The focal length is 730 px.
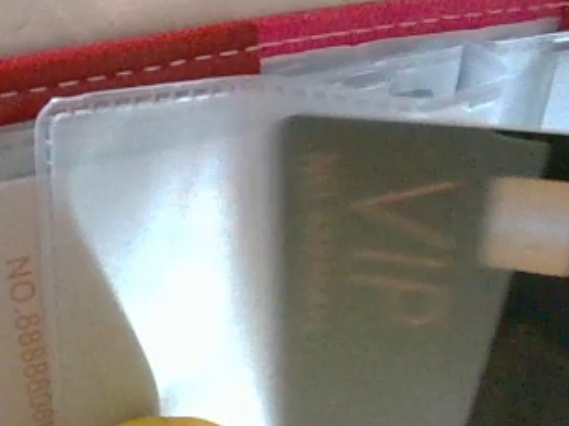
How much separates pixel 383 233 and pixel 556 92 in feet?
0.109

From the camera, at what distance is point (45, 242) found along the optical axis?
2.96 inches

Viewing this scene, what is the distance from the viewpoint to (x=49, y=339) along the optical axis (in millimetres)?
81

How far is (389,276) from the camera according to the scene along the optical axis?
97 millimetres

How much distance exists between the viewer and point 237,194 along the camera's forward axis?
0.084m

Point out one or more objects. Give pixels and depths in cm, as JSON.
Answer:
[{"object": "silver-grey credit card", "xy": [376, 272], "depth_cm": 9.6}]

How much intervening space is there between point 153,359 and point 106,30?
0.130ft

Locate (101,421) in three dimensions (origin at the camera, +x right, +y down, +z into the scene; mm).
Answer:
(-23, 26, 89)

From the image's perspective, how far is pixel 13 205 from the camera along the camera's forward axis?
72 mm

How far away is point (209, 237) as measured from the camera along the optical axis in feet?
0.278

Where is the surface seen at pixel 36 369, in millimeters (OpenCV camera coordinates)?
(-29, 18, 82)

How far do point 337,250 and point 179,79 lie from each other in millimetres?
30

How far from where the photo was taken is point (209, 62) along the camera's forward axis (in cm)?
7.8

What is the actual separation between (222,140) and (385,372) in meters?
0.042

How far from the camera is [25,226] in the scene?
2.89 inches

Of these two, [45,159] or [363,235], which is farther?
[363,235]

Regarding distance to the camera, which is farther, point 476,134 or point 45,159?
point 476,134
